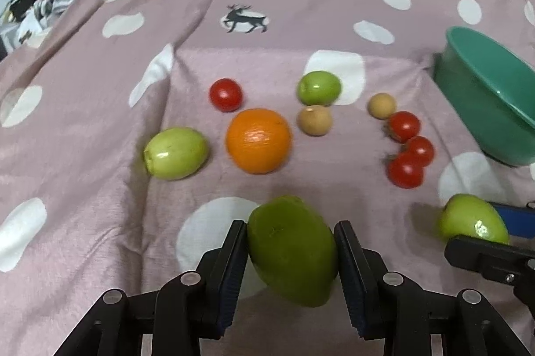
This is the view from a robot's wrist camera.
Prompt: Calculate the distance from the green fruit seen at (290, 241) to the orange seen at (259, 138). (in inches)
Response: Somewhere around 3.5 in.

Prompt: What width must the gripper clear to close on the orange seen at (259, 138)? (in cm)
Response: About 4.4 cm, judging by the image.

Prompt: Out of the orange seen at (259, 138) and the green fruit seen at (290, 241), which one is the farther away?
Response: Looks like the orange.

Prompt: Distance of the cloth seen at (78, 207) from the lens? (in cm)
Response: It's 12.8 cm away.

